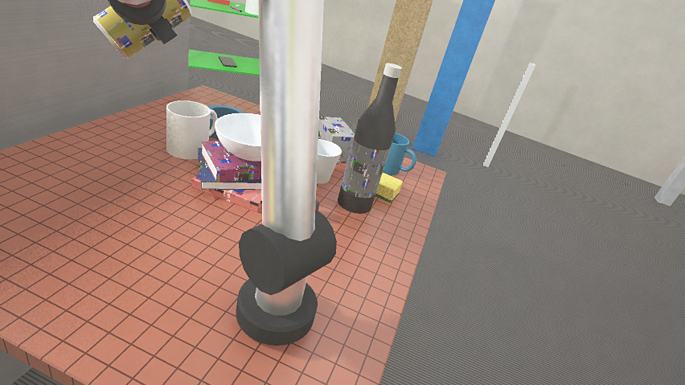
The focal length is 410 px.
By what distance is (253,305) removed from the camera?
1.780 ft

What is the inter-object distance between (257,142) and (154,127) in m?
0.29

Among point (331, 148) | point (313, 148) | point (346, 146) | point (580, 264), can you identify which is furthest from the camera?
point (580, 264)

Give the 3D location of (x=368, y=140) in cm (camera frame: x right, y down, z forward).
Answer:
(4.9, -9.9, 76.8)

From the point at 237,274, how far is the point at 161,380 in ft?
0.63

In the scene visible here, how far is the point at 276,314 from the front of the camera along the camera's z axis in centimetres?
53.6

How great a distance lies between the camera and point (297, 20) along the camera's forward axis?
1.262 ft

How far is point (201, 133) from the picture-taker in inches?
34.22

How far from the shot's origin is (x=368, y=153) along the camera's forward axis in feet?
2.56

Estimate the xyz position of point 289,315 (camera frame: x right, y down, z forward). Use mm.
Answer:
(-71, 164, 541)

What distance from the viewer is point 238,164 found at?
78.7cm

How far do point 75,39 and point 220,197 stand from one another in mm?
504

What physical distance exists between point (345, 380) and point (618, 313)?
1.94 m

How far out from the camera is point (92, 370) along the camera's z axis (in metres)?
0.46

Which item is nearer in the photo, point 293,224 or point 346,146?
point 293,224

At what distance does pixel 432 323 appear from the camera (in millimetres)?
1596

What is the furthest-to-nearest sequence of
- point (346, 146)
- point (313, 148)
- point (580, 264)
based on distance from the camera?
point (580, 264) > point (346, 146) > point (313, 148)

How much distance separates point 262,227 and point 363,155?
35.3 cm

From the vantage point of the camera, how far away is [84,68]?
939 mm

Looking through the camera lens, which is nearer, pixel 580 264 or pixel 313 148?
pixel 313 148

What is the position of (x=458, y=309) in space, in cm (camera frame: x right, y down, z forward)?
(48.5, 49.0, 169.6)

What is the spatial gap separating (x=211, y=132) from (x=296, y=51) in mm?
614
